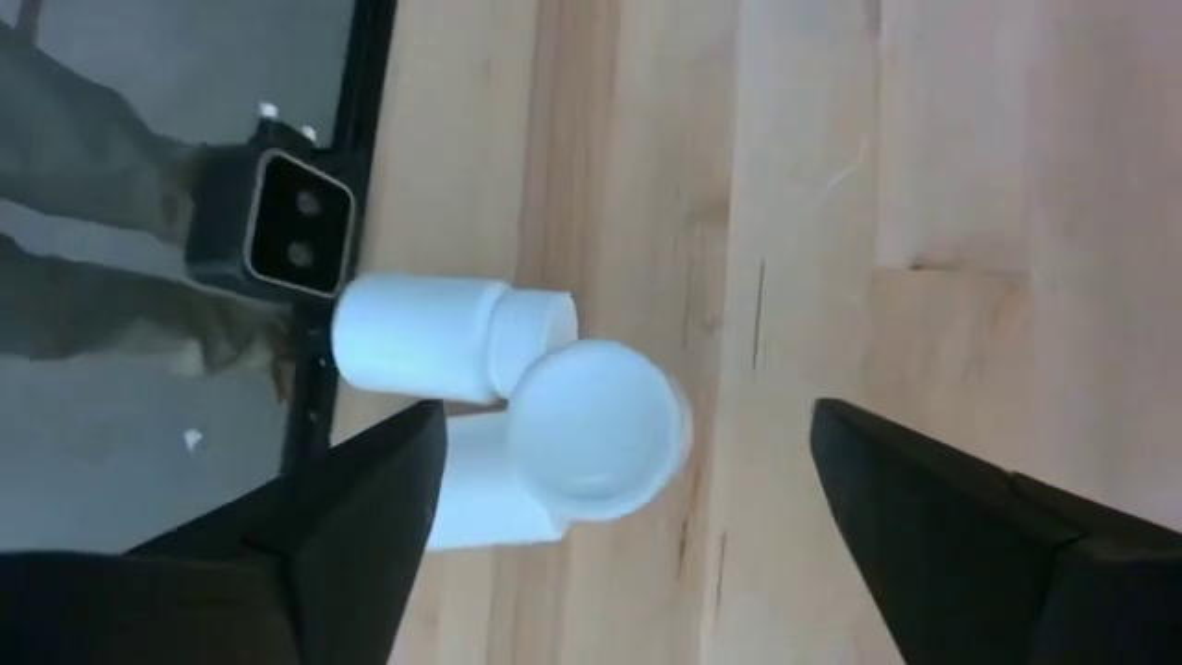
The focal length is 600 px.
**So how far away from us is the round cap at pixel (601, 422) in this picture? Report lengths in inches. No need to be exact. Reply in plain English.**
Depth: 5 inches.

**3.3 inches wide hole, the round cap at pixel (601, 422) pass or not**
Yes.

